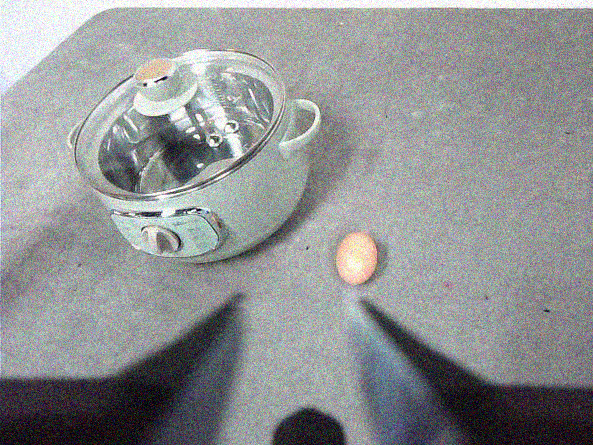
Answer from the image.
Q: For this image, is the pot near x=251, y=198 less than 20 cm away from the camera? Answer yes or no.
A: no
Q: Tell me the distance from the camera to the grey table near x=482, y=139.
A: 52.4 cm
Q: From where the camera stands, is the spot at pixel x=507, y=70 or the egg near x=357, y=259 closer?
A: the egg near x=357, y=259
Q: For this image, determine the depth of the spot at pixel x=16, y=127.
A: 75.4 cm
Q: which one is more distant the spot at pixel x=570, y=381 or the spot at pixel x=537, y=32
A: the spot at pixel x=537, y=32
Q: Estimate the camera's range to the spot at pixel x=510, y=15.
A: 65.8 cm
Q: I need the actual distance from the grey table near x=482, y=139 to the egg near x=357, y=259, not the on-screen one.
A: 24.2 cm
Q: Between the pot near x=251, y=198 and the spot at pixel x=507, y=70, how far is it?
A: 41.8 cm
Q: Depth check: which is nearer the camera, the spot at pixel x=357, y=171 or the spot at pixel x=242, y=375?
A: the spot at pixel x=242, y=375
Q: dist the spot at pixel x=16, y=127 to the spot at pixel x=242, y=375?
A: 65.6 cm
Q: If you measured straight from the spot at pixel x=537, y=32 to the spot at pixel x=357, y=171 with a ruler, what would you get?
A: 36.0 cm
